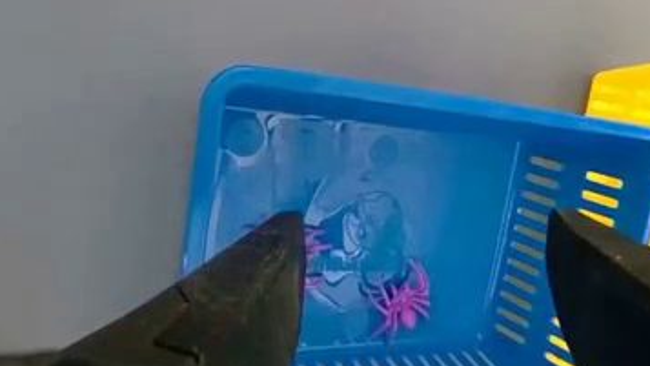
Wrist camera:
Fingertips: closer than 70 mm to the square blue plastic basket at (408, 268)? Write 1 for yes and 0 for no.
0

